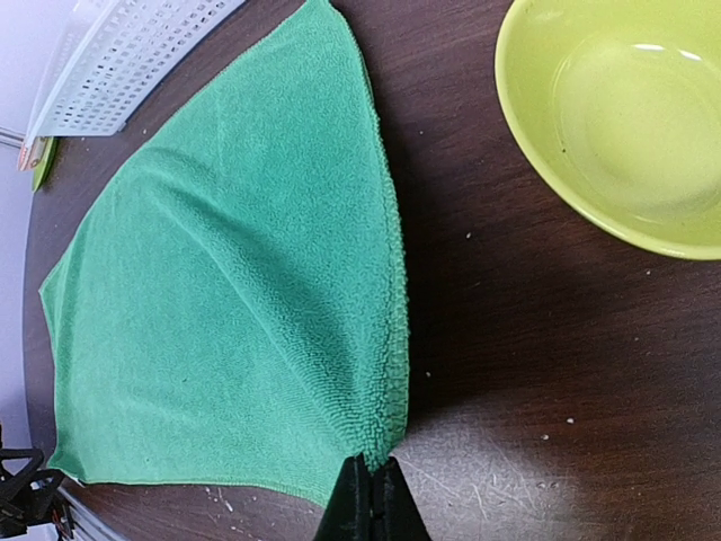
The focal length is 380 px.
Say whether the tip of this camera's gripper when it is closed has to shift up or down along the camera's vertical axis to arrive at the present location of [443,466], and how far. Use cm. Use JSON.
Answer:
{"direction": "down", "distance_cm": 2.9}

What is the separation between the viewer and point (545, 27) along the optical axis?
0.107 m

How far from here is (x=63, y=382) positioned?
341mm

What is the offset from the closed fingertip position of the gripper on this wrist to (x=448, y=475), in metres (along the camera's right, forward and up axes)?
(0.033, 0.051, -0.033)

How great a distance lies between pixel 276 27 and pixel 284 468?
28.7 centimetres

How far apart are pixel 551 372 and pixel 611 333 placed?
28mm

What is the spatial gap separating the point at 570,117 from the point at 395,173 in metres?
0.082

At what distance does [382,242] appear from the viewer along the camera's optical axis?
0.520 feet

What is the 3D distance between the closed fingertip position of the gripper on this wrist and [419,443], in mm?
67

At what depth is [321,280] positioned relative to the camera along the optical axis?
0.548 feet

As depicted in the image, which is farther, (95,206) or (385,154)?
(95,206)

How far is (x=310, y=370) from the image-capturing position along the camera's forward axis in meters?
0.150

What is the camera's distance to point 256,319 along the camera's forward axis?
18.5 centimetres

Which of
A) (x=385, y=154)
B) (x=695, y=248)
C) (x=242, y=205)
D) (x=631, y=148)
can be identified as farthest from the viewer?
(x=242, y=205)

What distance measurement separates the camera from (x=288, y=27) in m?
0.215

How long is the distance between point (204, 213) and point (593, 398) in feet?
0.727

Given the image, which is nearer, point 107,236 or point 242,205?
point 242,205

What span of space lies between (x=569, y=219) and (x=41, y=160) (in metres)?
0.842

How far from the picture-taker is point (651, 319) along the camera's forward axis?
0.373ft

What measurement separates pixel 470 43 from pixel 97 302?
36.2 cm

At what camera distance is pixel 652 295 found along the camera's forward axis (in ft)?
0.375

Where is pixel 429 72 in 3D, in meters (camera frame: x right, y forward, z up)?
(0.032, 0.172, 0.098)

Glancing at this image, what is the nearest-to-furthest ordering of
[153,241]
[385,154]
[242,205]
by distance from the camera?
[385,154] < [242,205] < [153,241]

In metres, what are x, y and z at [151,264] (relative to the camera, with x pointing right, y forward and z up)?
(-0.155, 0.246, 0.003)

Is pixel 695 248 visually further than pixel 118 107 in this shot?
No

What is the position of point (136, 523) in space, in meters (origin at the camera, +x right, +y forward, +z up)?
(-0.221, 0.264, -0.246)

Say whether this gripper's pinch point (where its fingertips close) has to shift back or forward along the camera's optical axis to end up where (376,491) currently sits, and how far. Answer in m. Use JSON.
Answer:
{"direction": "back", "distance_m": 0.018}
